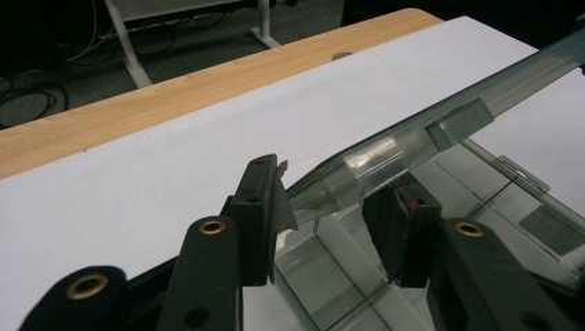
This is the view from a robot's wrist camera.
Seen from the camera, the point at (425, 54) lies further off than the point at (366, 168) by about 34.2 centimetres.
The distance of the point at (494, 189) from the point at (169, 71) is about 161.6 centimetres.
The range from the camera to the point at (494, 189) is 24.1 centimetres.
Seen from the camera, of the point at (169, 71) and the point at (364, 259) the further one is the point at (169, 71).
